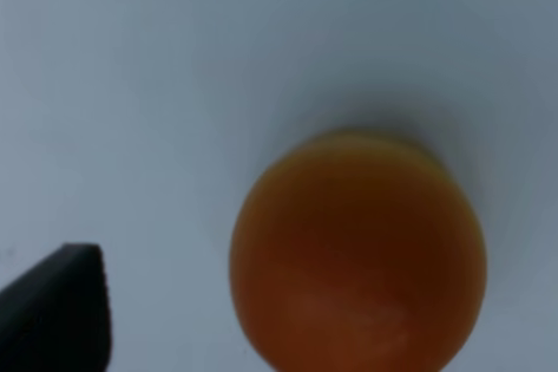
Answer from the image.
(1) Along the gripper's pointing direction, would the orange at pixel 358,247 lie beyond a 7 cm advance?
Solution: no
